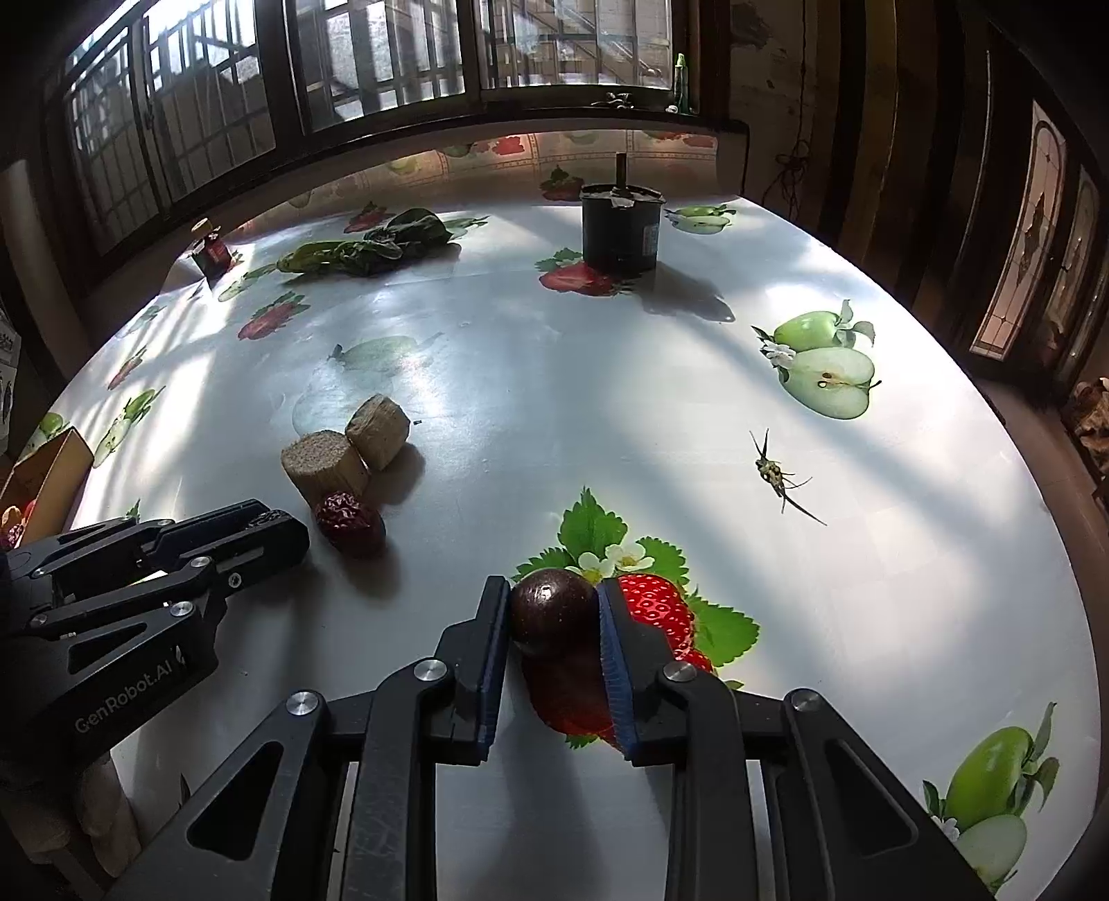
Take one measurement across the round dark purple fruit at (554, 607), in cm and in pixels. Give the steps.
Physical size: about 2.5 cm
Edge pixels: (554, 568), (554, 658)
Apparent size = 658 - 568 = 90 px
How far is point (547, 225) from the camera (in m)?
0.36
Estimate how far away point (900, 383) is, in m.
0.16
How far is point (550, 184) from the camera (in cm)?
44.6
